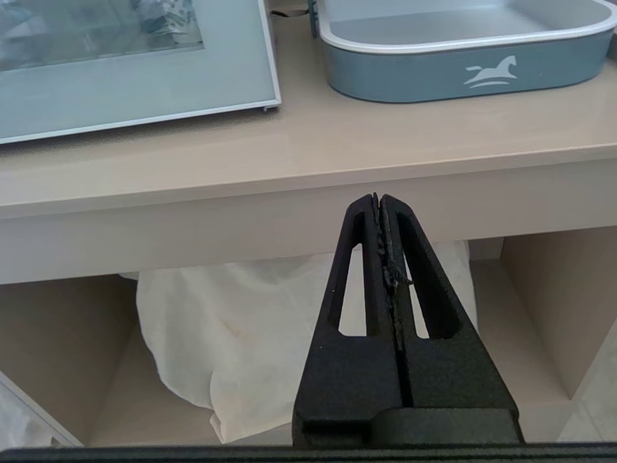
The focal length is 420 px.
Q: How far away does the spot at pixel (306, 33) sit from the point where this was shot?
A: around 0.677 m
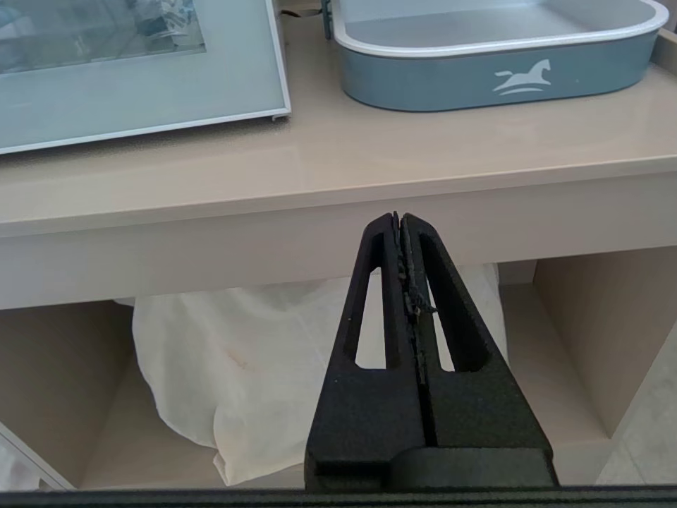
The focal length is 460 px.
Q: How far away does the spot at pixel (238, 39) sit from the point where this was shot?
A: around 0.392 m
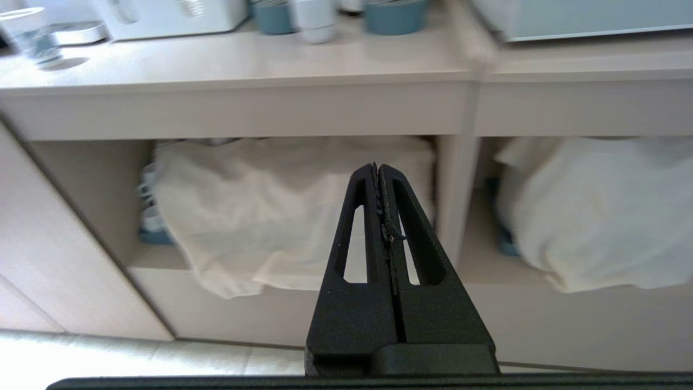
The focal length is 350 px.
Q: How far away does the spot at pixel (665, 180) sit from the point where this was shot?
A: around 0.662 m
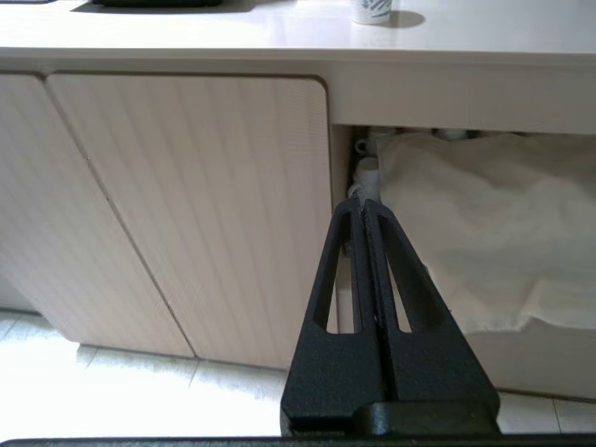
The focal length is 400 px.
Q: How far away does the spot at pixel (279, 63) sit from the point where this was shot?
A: around 0.517 m
